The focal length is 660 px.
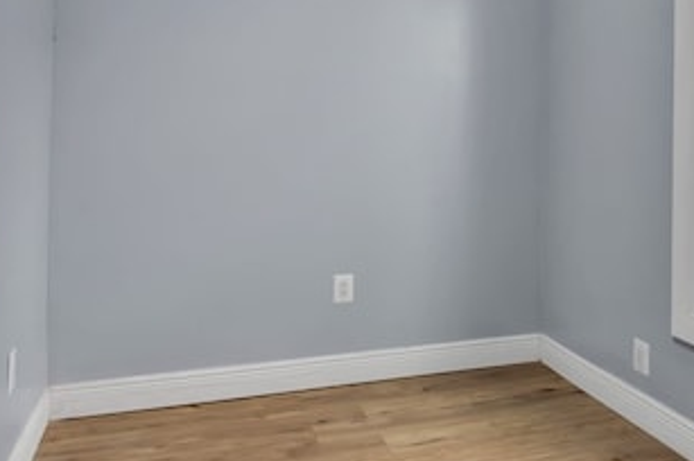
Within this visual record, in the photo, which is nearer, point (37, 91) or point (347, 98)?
point (37, 91)

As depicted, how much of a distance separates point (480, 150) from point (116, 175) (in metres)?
1.60

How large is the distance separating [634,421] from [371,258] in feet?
4.10

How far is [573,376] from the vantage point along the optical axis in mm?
2993

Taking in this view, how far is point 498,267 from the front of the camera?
10.4ft

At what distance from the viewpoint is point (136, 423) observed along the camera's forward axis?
8.98 ft

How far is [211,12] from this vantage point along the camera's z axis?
2692mm

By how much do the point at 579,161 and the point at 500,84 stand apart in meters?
0.53

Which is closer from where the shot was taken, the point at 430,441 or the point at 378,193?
the point at 430,441

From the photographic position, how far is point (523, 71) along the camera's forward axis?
10.1 feet

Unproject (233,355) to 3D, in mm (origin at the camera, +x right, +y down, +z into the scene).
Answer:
(-462, 511, 2939)

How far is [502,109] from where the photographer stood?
308 centimetres

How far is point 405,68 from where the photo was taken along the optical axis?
2.94m

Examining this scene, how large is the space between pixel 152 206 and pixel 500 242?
1586 millimetres

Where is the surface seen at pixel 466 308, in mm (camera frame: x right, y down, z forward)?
(581, 357, 3174)

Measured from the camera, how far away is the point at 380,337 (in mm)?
3088

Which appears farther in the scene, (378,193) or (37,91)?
(378,193)

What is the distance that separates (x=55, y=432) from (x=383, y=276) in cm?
140

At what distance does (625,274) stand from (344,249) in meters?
1.19

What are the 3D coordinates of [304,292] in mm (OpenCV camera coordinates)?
(-174, 255, 2968)

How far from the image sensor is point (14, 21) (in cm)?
199
